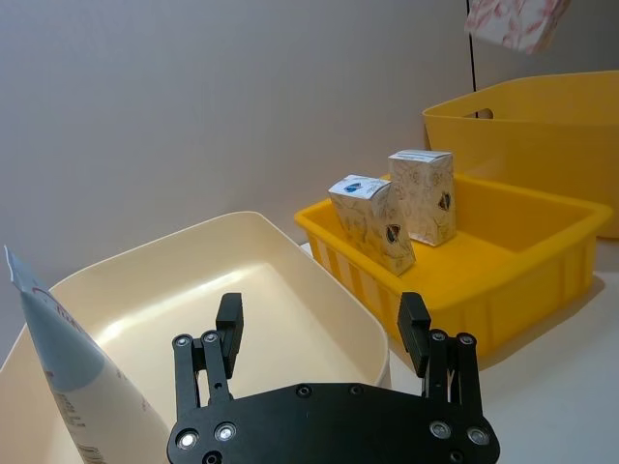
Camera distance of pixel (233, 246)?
approximately 47.9 cm

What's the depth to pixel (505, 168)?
approximately 43.0 cm

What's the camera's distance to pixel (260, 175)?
approximately 48.3 cm

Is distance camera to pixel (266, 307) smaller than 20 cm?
no

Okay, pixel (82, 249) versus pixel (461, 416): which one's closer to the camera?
pixel (461, 416)

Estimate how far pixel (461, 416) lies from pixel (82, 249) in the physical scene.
approximately 43.9 cm

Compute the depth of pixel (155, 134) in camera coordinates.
approximately 42.1 cm

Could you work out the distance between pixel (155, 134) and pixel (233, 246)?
approximately 15.9 cm

